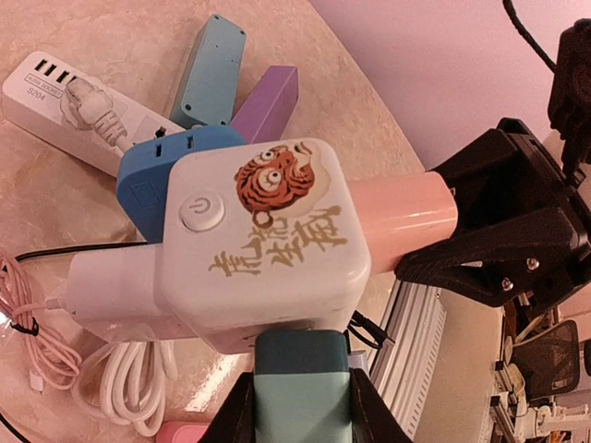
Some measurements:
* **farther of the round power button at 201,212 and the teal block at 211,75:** the teal block
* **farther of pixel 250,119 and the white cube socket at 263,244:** pixel 250,119
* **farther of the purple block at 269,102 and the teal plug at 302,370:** the purple block
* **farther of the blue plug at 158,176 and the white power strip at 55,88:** the white power strip
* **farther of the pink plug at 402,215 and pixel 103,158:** pixel 103,158
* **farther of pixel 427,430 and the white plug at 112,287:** pixel 427,430
